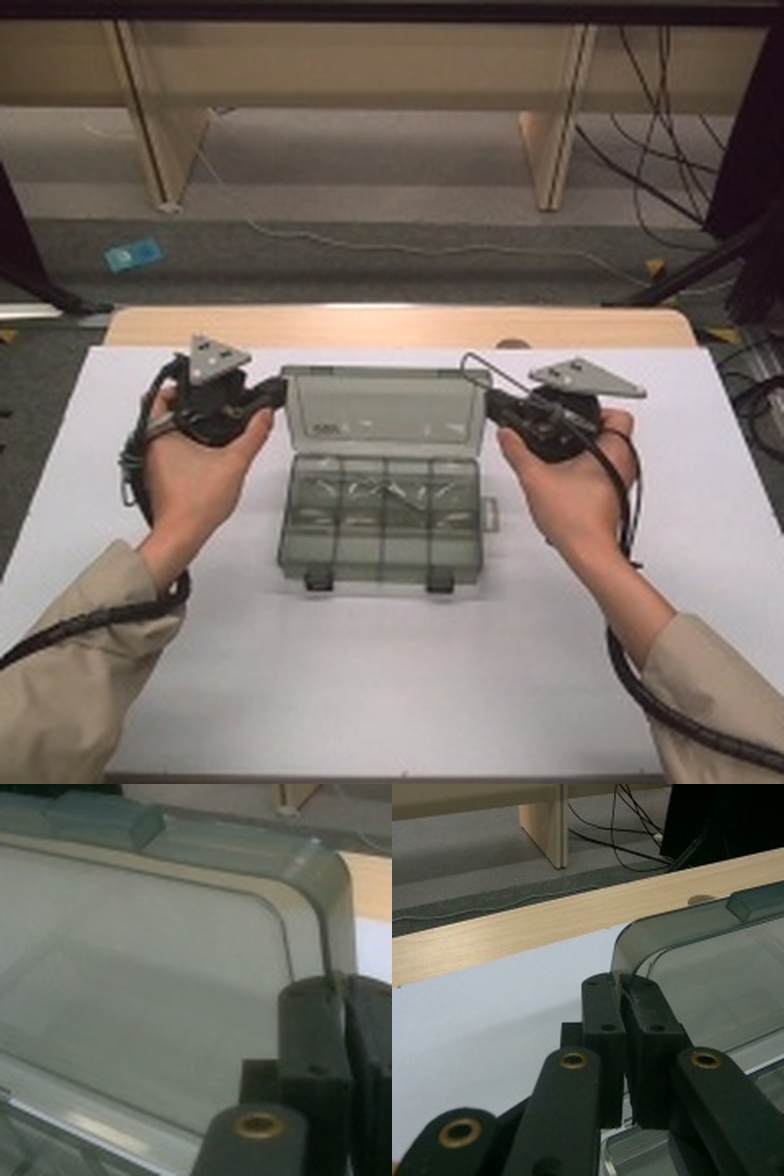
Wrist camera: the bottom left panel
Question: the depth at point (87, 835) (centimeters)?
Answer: 13.1 centimeters

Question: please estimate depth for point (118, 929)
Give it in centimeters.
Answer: 16.3 centimeters

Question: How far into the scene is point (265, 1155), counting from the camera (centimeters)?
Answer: 6.4 centimeters

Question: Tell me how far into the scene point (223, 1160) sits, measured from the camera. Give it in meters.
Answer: 0.064 meters

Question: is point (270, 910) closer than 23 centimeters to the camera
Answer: Yes

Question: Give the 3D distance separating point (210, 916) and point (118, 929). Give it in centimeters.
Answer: 4.1 centimeters

